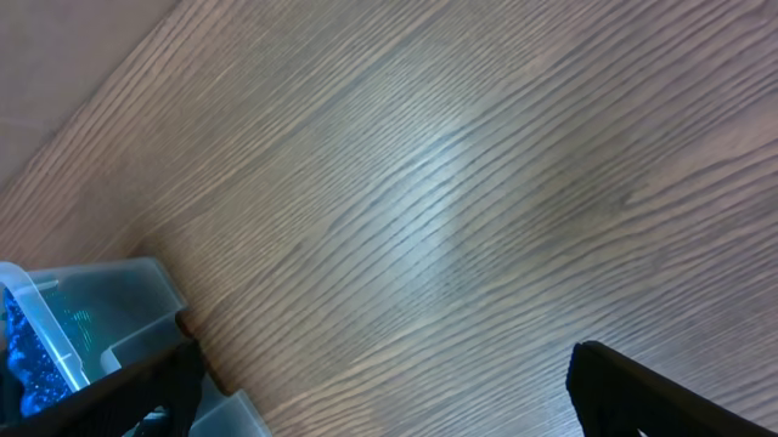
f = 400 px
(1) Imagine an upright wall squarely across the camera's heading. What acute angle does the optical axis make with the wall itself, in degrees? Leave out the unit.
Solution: 14
